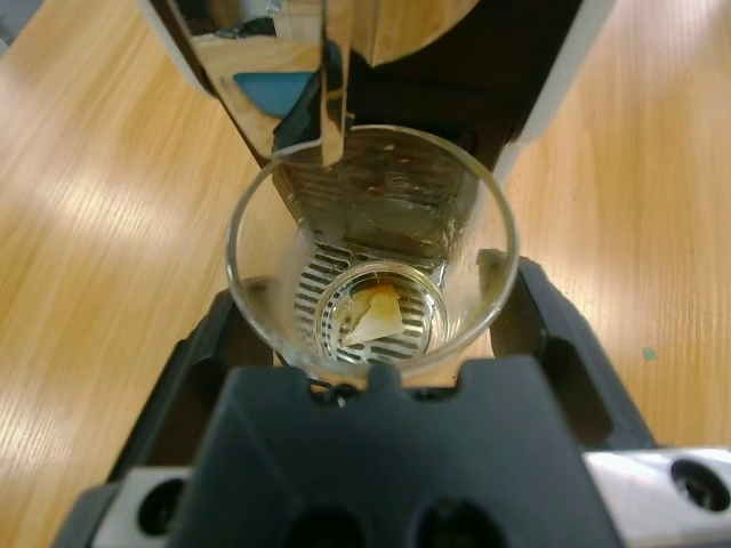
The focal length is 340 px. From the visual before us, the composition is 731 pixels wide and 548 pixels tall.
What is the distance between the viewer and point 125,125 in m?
0.24

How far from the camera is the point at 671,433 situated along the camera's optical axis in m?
0.17

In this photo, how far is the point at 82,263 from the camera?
0.21 metres

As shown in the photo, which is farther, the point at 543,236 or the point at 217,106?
the point at 217,106

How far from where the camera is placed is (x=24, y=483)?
0.17 metres

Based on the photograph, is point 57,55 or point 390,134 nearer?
point 390,134

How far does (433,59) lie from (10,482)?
10.97 inches

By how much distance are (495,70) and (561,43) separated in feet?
0.04

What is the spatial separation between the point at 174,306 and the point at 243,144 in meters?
0.12

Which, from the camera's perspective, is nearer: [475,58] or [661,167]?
[475,58]

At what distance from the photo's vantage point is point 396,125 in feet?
0.30

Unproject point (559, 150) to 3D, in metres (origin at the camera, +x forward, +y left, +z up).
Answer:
(0.222, -0.122, 0.096)

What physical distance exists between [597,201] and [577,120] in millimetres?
63

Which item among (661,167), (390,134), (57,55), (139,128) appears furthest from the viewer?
(57,55)

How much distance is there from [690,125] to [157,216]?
362mm

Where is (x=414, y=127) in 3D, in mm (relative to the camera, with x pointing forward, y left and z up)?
(91, -11, 46)

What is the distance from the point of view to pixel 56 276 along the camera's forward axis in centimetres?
20.9

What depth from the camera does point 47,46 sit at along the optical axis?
0.27 metres

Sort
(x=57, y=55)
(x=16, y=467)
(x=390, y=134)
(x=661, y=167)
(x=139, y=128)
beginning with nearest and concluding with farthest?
(x=390, y=134) < (x=16, y=467) < (x=661, y=167) < (x=139, y=128) < (x=57, y=55)

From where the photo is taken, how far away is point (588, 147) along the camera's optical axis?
22.2 cm

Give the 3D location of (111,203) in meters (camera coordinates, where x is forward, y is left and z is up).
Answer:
(0.224, 0.174, 0.061)

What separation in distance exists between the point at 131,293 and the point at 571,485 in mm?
236

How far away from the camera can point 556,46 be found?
0.07 meters
